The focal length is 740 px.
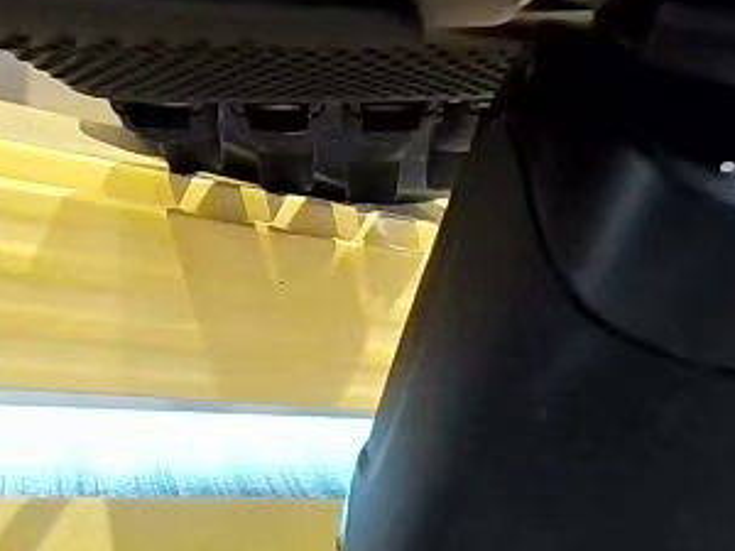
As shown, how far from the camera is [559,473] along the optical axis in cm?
6.9

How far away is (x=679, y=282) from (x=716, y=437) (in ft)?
0.050

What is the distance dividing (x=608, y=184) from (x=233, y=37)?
3.4cm

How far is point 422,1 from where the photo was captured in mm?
59

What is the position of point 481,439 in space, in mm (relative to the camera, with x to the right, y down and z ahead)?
(10, 16, 71)

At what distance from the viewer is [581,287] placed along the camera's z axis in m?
0.062

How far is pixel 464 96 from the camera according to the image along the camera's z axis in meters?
0.078

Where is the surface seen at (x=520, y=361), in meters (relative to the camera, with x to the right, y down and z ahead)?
(0.013, 0.008, 0.067)

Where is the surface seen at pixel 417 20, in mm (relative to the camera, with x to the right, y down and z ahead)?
(4, -21, 62)

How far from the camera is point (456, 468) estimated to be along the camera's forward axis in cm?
7.3

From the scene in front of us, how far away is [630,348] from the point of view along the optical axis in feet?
0.206

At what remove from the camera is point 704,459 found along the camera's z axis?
0.066 metres

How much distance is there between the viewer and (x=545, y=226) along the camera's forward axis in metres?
0.063

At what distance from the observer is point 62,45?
0.067 metres
